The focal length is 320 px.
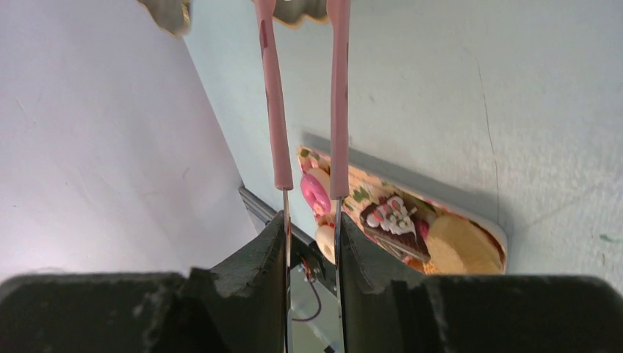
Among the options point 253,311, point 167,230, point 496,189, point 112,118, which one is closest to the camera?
point 253,311

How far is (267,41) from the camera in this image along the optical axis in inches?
4.76

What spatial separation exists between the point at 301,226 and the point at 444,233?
0.425 m

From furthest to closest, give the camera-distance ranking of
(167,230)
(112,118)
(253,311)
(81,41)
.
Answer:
(167,230)
(112,118)
(81,41)
(253,311)

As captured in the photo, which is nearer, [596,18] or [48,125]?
[596,18]

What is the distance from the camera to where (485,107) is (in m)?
0.218

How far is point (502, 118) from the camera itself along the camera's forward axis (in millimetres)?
212

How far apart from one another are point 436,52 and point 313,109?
0.193 metres

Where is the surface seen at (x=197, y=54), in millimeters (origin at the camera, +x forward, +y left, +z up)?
(658, 243, 255)

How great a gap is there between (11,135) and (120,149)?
188mm

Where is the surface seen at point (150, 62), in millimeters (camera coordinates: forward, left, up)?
(726, 379, 263)

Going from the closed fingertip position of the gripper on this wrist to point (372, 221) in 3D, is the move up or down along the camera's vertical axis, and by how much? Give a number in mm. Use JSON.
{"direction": "down", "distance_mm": 26}

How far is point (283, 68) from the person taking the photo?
40.9 centimetres

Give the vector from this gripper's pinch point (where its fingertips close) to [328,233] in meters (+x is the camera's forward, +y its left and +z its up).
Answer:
(0.340, -0.023, -0.069)

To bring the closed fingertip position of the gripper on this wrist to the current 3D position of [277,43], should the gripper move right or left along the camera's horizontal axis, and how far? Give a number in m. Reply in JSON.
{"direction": "left", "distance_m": 0.045}

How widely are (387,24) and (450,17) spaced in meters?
0.055

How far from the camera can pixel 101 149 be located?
72.3 cm

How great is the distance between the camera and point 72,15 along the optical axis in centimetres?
62.2

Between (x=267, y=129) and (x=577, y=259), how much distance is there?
0.449 metres

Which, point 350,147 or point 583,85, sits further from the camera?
point 350,147

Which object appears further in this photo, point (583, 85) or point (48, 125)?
point (48, 125)

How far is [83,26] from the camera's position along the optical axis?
637mm

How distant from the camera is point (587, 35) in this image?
0.516ft

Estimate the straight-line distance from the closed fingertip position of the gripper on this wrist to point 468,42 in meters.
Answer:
0.157

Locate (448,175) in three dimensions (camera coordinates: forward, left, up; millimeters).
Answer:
(275, -117, 1)

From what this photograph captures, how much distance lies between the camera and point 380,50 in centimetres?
26.7

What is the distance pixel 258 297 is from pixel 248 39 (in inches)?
17.59
